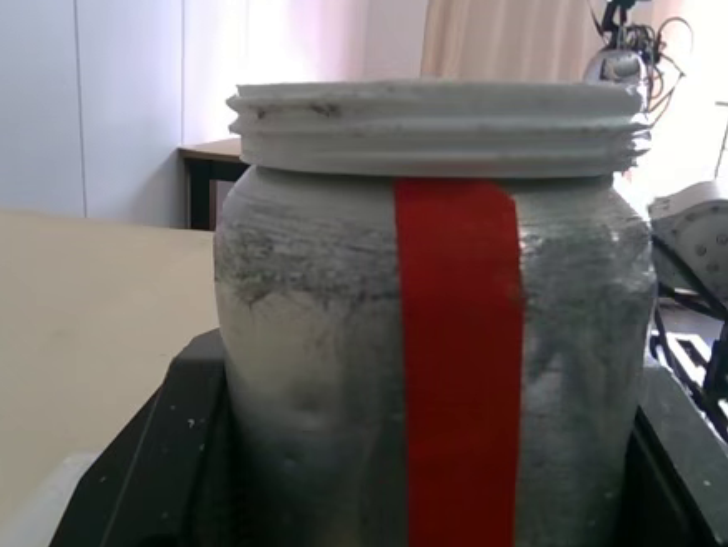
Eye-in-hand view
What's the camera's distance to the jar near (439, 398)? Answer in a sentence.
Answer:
The camera sees the jar near (439, 398) at a depth of 0.058 m.
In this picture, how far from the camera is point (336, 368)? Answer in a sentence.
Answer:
Seen from the camera, point (336, 368) lies at a depth of 0.060 m.
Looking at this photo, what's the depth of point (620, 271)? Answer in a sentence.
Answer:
The depth of point (620, 271) is 0.062 m.
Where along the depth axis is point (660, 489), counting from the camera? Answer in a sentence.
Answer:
Along the camera's viewing axis, point (660, 489) is 0.062 m out.
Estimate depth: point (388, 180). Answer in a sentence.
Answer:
The camera sees point (388, 180) at a depth of 0.061 m.
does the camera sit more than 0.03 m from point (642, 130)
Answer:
yes
